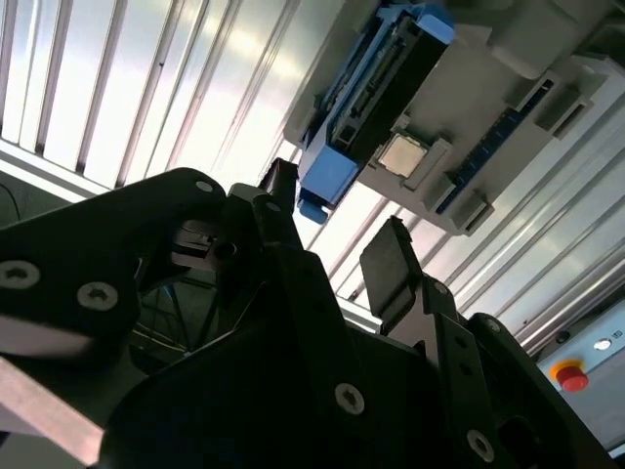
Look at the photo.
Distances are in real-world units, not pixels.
Point (379,254) lies at a distance from point (384,199) of about 25.0 centimetres.
The camera sees point (531,67) at a depth of 18.5 centimetres.
Measured from the camera, the farther of point (89,115) and point (260,398) is point (89,115).
From the lens, point (248,103) is about 34.3 centimetres away.
The z-distance from the camera to point (595,172) is 36.0 centimetres.
Measured from the camera, point (384,199) is 38.6 centimetres away.
The depth of point (379,254) is 14.4 centimetres.
